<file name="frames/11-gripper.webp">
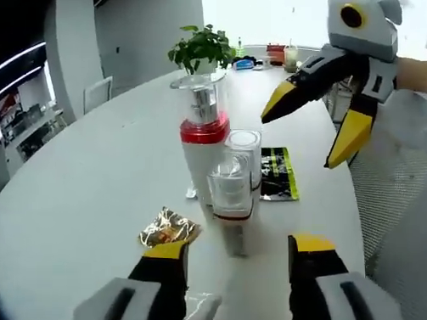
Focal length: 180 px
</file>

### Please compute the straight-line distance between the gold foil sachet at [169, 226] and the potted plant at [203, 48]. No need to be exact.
~89 centimeters

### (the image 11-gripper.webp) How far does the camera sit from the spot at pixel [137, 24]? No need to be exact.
~213 centimeters

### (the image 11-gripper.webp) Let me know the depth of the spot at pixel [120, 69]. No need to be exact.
~271 centimeters

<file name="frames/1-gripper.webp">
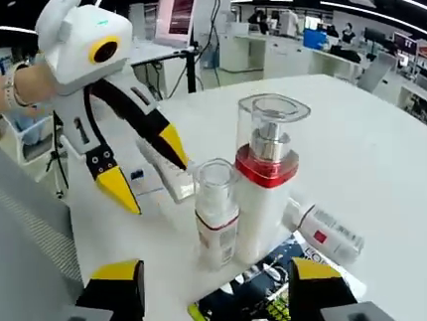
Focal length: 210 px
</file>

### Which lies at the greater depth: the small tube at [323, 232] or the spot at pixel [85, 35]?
The small tube at [323, 232]

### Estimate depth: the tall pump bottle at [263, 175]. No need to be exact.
~13 centimeters

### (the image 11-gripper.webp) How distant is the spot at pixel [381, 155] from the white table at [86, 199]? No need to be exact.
~197 centimeters

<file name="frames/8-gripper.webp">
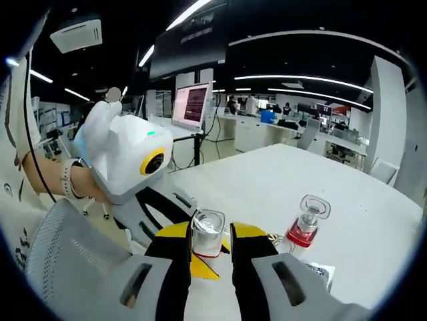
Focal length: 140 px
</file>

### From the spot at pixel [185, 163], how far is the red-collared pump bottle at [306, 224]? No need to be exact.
~210 centimeters

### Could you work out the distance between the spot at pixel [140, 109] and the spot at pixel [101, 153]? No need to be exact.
~134 centimeters

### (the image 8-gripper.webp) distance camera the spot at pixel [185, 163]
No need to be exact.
~216 centimeters

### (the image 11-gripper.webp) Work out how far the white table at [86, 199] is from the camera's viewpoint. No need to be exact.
~28 centimeters

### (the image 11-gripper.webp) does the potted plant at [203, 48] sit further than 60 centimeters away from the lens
Yes

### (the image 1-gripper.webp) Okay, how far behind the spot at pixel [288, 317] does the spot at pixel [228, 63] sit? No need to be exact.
~318 centimeters

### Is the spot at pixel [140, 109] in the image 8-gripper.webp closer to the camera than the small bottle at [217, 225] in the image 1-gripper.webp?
No

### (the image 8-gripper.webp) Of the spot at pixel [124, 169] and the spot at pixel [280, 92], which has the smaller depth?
The spot at pixel [124, 169]

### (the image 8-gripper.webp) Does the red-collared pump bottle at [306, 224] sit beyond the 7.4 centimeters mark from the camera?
Yes

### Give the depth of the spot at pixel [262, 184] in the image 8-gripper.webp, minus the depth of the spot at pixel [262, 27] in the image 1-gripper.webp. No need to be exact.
-310 centimeters

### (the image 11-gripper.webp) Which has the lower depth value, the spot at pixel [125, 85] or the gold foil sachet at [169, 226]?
The gold foil sachet at [169, 226]

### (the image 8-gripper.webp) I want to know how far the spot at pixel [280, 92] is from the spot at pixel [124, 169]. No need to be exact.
~591 centimeters

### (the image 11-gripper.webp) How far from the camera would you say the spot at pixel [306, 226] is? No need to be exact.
~19 centimeters

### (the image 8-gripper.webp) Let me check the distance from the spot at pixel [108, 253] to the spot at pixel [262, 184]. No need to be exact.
~49 centimeters

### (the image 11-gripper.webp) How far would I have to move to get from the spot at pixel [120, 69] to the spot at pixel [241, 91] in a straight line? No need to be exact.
~312 centimeters

